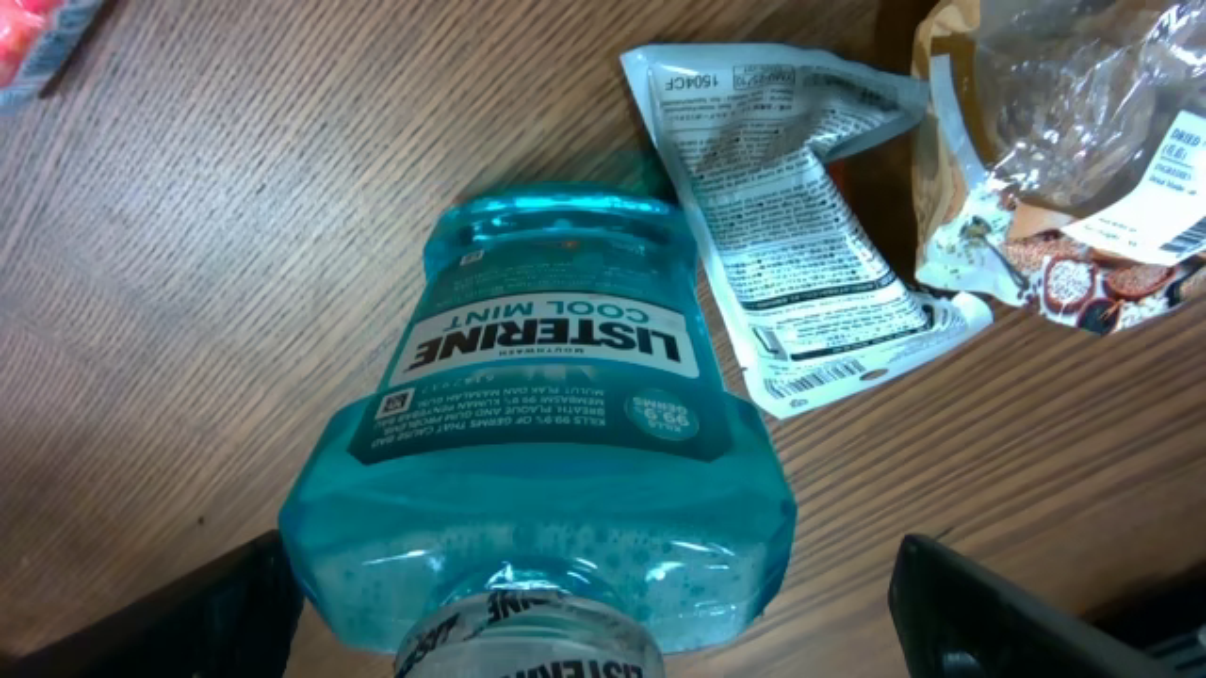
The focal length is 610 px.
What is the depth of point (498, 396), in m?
0.092
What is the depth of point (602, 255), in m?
0.140
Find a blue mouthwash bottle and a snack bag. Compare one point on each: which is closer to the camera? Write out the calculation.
Blue mouthwash bottle: at (537, 515), depth: about 7.6 cm
Snack bag: at (760, 112), depth: about 15.8 cm
Depths: 7.6 < 15.8
Closer to the camera: blue mouthwash bottle
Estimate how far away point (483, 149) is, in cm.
18.4
